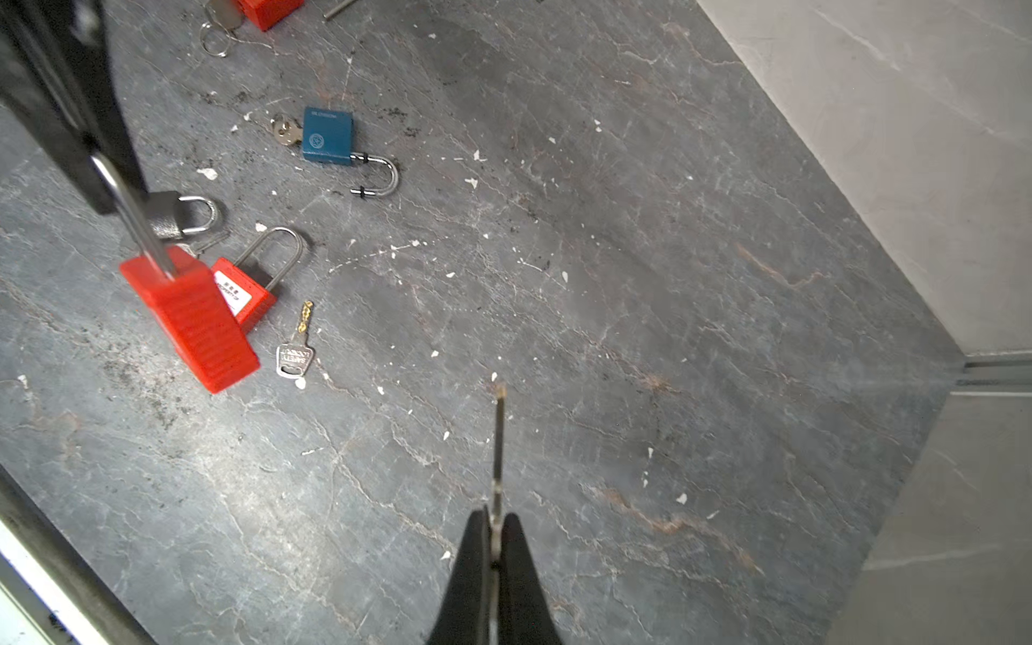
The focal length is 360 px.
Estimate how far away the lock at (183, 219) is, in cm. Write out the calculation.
Physical size ≈ 3.2 cm
Opposite edges: (183, 195), (183, 238)
Size in pixels = 238 - 195 = 43 px
Depth = focal length * physical size / size in pixels = 360 * 3.2 / 43 = 26.8 cm
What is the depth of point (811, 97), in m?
0.405
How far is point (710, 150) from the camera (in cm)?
38.5
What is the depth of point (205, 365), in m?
0.140
